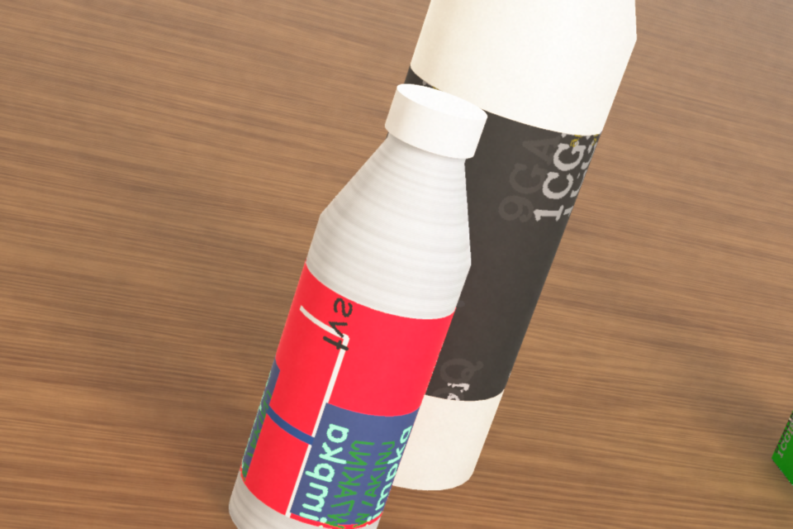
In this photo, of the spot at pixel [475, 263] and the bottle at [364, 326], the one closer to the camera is the bottle at [364, 326].
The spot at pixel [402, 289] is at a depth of 18 in.
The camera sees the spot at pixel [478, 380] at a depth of 22 in.
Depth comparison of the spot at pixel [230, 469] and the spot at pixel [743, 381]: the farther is the spot at pixel [743, 381].
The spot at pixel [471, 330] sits 21 in from the camera.
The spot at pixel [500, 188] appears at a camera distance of 20 in.
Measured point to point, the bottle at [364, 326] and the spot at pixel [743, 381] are 16 in apart.
